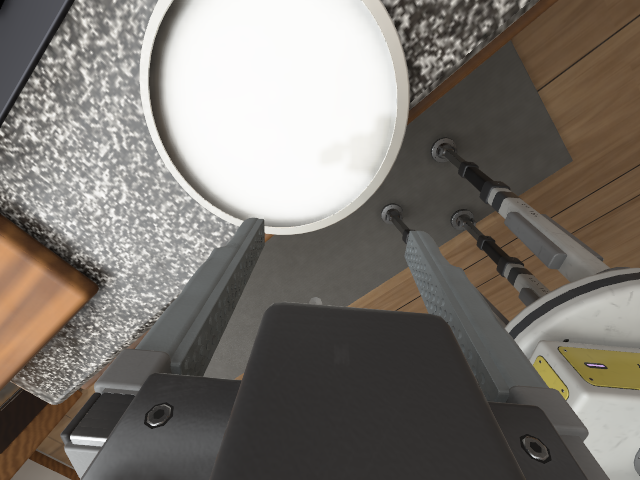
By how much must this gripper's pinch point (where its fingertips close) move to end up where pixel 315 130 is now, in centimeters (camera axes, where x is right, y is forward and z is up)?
(-1.4, 14.1, 11.3)

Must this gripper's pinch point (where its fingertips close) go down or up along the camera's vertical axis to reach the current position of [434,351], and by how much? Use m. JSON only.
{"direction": "down", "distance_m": 0.017}

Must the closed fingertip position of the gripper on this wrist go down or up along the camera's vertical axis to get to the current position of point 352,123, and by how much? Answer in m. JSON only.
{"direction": "up", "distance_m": 0.119}

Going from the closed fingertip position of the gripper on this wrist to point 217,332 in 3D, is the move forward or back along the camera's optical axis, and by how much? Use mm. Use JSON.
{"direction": "back", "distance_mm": 67}

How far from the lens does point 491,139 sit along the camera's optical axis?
1.172m

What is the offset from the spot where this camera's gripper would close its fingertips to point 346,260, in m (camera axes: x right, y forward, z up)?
(0.120, 1.274, -0.101)

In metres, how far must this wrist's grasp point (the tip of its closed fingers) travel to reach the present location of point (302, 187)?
0.180

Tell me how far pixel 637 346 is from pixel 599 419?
13.6 cm

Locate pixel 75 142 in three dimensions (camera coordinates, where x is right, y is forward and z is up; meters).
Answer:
(-0.272, 0.329, 0.109)

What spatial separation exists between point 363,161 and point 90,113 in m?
0.296

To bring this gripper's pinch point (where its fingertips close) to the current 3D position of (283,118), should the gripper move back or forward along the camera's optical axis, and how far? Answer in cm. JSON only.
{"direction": "forward", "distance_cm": 13.7}

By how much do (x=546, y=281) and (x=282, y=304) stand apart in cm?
180.8

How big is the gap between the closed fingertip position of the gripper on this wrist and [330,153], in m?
0.176

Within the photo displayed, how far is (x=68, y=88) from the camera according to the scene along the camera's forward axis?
30.5 centimetres

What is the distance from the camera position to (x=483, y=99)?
1.112m

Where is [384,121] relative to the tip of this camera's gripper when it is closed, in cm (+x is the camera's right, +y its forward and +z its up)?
(5.7, 13.4, 12.0)

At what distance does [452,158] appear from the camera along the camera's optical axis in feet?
3.471

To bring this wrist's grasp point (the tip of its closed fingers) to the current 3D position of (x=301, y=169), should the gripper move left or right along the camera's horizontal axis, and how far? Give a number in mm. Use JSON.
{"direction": "left", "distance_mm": 29}

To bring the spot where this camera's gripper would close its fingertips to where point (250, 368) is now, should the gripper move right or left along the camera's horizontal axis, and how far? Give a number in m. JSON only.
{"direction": "left", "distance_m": 0.018}

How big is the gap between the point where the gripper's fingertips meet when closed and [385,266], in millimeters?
1323
